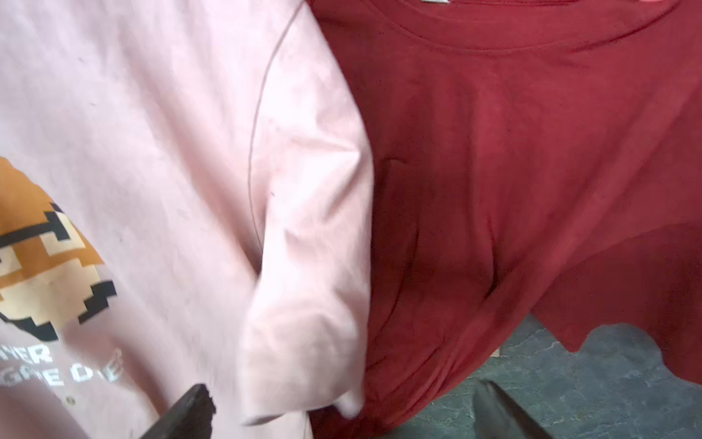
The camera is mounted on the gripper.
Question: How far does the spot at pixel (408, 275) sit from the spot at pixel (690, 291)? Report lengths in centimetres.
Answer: 26.1 centimetres

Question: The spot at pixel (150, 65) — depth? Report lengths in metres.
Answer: 0.158 metres

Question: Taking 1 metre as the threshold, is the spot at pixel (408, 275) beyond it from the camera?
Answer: no

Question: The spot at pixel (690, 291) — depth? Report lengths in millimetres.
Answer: 262 millimetres

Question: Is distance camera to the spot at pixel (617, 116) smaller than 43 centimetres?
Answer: yes

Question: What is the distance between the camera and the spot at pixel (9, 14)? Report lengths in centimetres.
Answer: 14.1 centimetres

